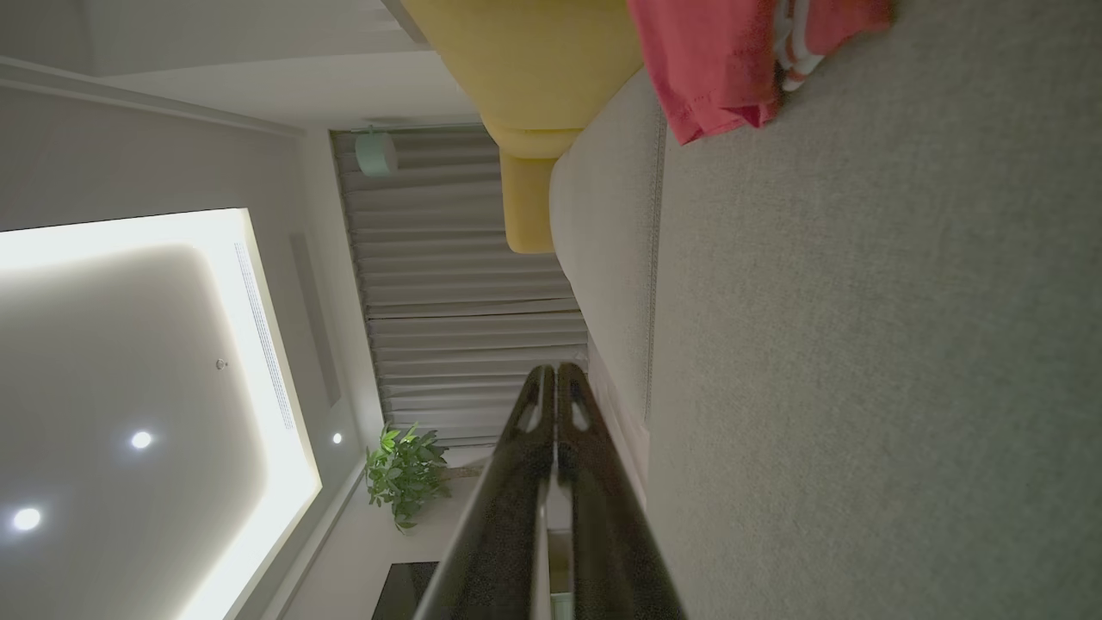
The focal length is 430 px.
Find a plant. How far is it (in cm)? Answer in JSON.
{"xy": [403, 468], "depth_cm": 336.0}
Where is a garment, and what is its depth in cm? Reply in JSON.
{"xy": [744, 46], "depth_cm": 14.1}
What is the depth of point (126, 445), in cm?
203.2
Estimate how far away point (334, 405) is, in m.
3.860
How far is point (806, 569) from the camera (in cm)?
17.8
